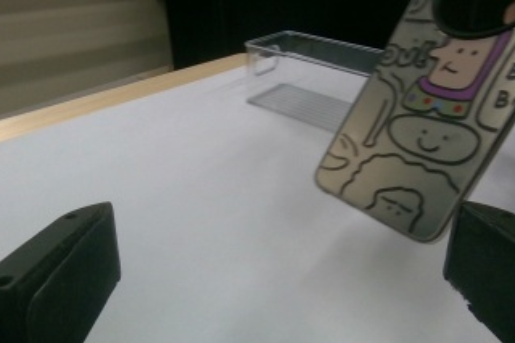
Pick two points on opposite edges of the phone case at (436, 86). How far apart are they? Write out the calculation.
Actual size ≈ 7.8 cm
Edges: (383, 57), (510, 127)
Size in pixels = √((510 - 383)² + (127 - 57)²) = 145 px
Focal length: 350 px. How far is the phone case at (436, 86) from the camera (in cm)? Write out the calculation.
Distance = focal length · actual size / size in pixels = 350 · 7.8 / 145 = 18.8 cm
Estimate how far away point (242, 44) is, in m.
1.459
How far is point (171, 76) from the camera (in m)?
0.570
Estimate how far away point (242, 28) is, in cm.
140.2
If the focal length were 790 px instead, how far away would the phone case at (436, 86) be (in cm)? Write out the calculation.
Distance = focal length · actual size / size in pixels = 790 · 7.8 / 145 = 42.5 cm
